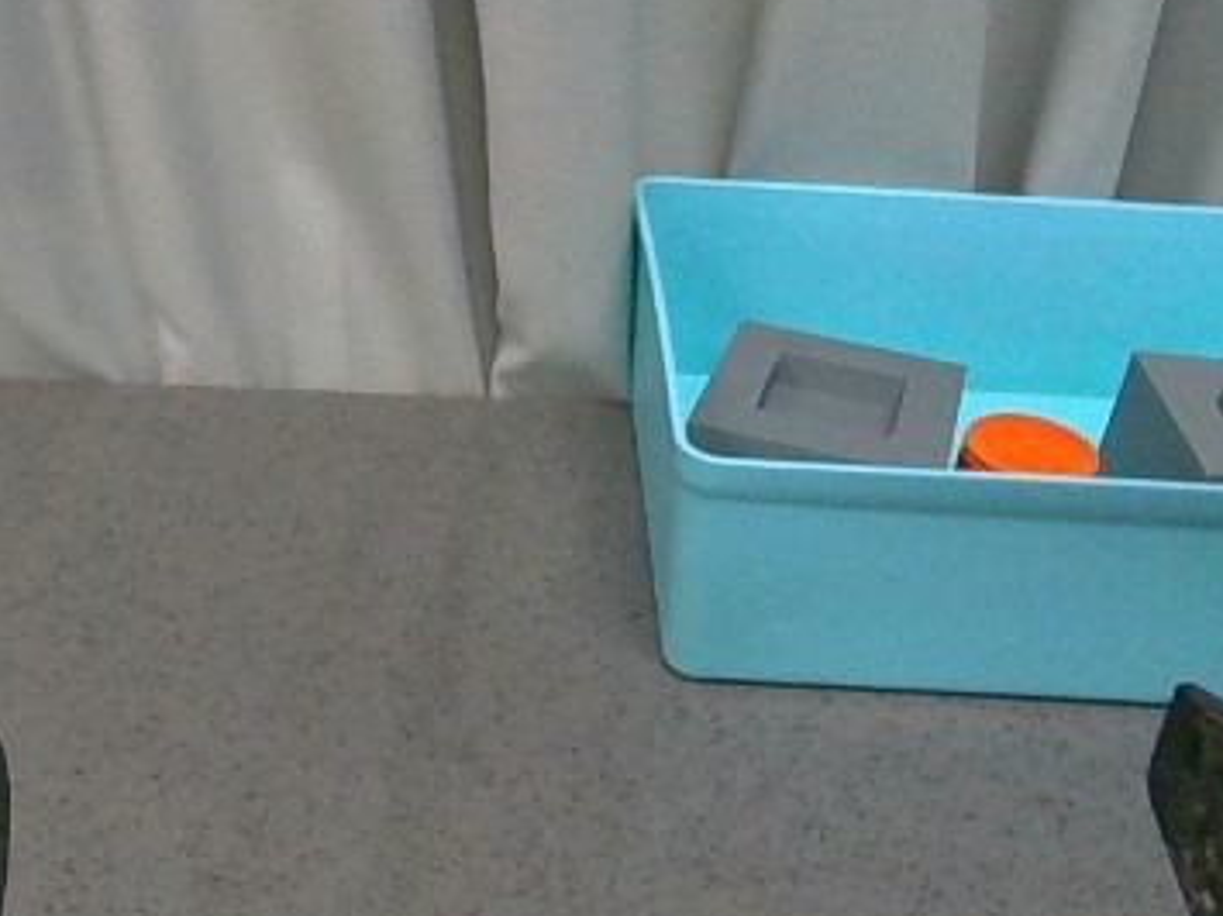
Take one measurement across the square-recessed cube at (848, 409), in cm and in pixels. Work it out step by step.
True span: about 8.8 cm
Edge pixels: (711, 382), (951, 430)
Span in pixels = sqrt((951 - 711)^2 + (430 - 382)^2) = 245 px
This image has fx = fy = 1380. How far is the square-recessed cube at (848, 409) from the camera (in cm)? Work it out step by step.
Distance = focal length * true span / span in pixels = 1380 * 8.8 / 245 = 49.6 cm
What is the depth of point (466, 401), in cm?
67.3
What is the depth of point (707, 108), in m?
0.615
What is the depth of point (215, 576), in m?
0.553
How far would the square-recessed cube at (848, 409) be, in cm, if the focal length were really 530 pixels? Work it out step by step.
Distance = focal length * true span / span in pixels = 530 * 8.8 / 245 = 19.0 cm
